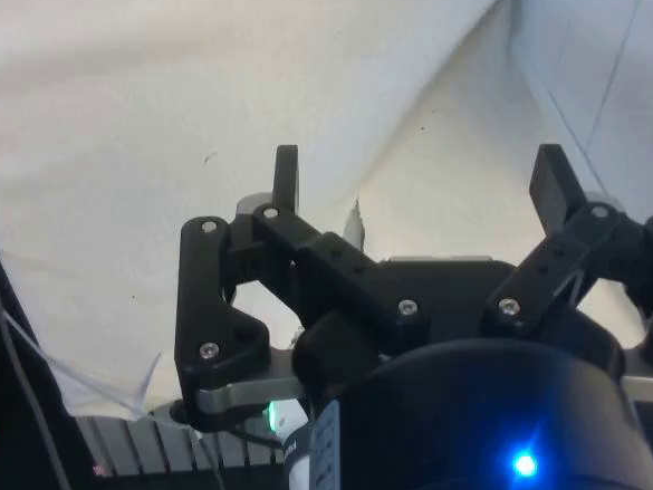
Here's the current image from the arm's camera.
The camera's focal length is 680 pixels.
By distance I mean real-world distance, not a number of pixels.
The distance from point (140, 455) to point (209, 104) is 646 mm.
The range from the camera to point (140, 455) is 1034 mm.
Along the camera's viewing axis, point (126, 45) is 555 mm out.
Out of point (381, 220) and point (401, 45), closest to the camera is point (401, 45).
